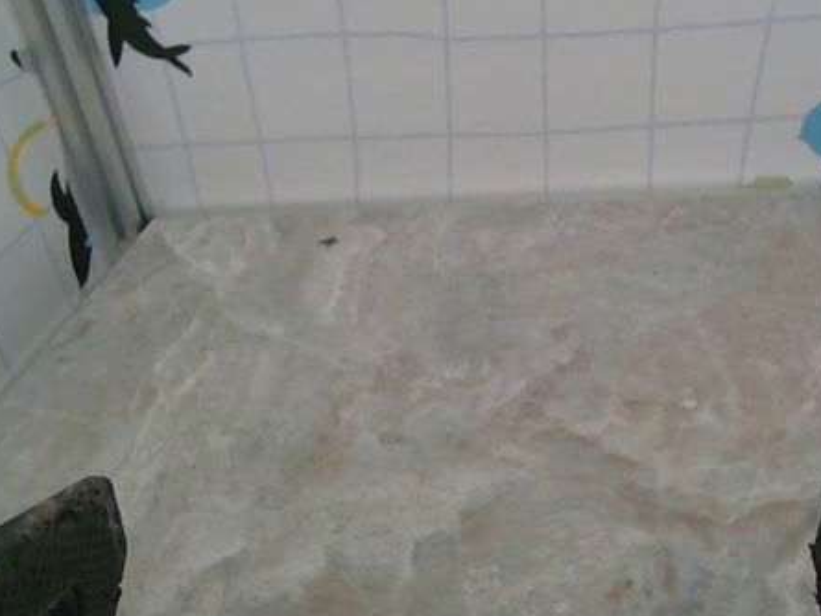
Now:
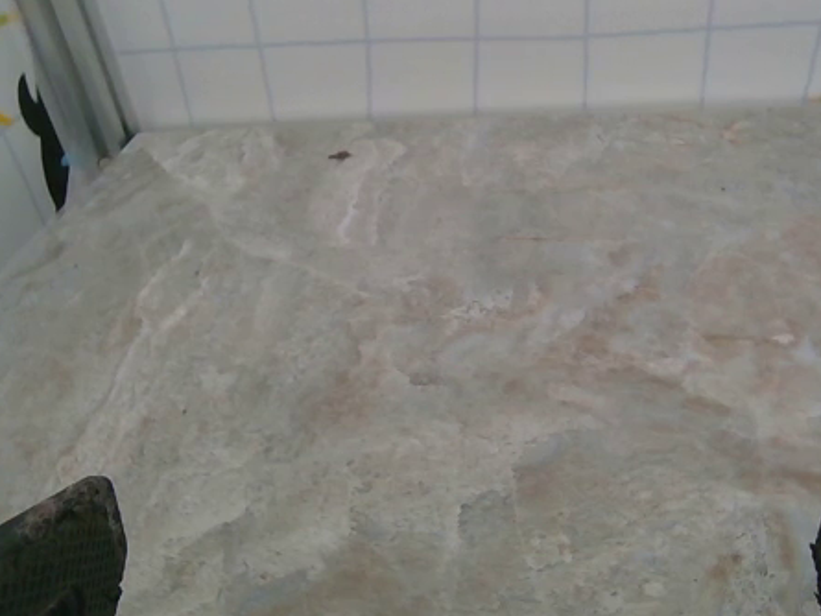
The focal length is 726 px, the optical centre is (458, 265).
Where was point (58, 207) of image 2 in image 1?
[81, 285]
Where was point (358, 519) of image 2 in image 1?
[332, 554]
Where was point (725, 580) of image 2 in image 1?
[618, 600]
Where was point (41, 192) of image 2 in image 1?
[67, 273]
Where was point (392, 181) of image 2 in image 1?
[372, 265]
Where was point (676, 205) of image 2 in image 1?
[613, 286]
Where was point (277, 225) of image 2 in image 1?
[273, 305]
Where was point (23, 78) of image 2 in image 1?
[55, 173]
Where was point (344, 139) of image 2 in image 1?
[332, 225]
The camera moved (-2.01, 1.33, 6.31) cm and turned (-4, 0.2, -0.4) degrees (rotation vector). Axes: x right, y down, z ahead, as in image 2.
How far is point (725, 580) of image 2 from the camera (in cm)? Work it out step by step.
Match in image 1: (618, 600)
Lens distortion: small
Without the rotation = (618, 600) rotated by (4, -0.2, 0.4) degrees = (609, 541)
Shift in x = 609 − 725 = -116 px
Pixels from centre = 609 − 458 = 151 px
Depth = (focal length × move right − pixels from centre × move ahead) ÷ shift = (726 × (-2.01) − 151 × 6.31) ÷ (-116) = (-1459.26 − 952.81) ÷ (-116) = -2412.07 ÷ (-116) = 20.8 cm
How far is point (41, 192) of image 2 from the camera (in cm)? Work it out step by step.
Match in image 1: (67, 273)
Lens distortion: small
Without the rotation = (67, 273) rotated by (4, -0.2, 0.4) degrees = (63, 219)
Shift in y = 219 − 192 = 27 px
Pixels from centre = 219 − 265 = -46 px
Depth = (focal length × move down − pixels from centre × move ahead) ÷ shift = (726 × 1.33 − (-46) × 6.31) ÷ 27 = (965.58 − (-290.26)) ÷ 27 = 1255.84 ÷ 27 = 46.5 cm
